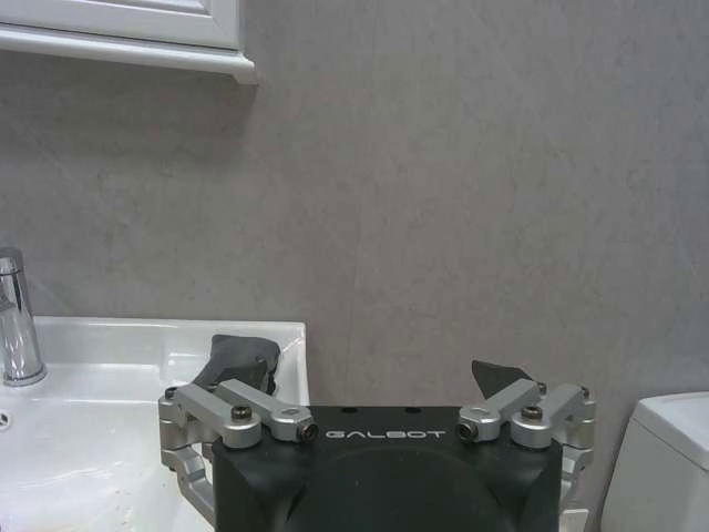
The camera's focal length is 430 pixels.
By my estimate, point 114,49 is 18.9 inches from the camera.
By my estimate, point 650,89 is 27.8 inches from the camera.
By my estimate, point 403,33 is 24.7 inches from the camera.
